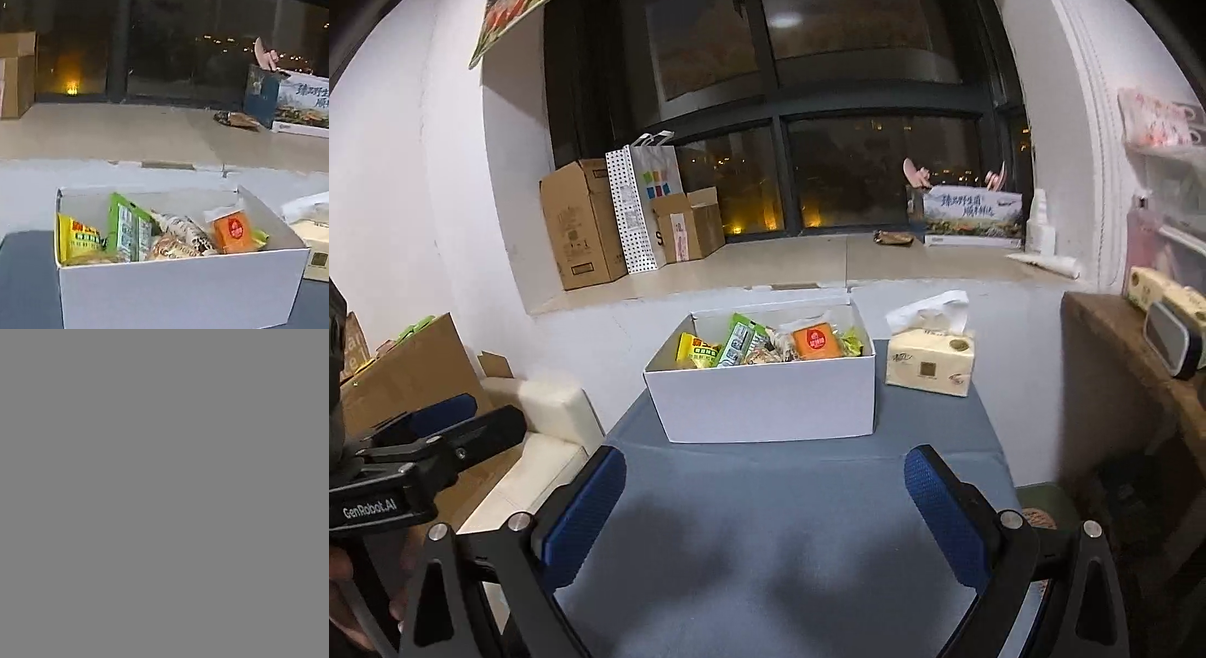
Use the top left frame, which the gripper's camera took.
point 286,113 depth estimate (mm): 959
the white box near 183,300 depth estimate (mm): 393
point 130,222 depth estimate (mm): 520
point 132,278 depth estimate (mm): 365
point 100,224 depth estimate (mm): 559
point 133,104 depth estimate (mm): 1116
